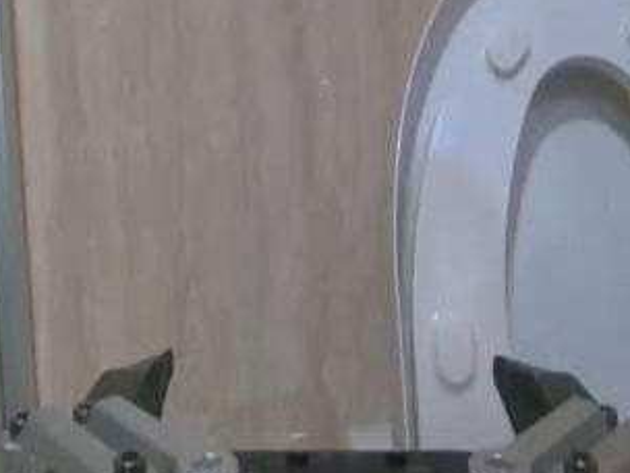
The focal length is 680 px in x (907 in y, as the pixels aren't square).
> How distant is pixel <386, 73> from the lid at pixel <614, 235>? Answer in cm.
35.2 centimeters
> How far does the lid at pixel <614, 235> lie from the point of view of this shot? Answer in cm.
63.4 centimeters
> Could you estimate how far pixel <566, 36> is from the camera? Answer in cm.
61.5 centimeters
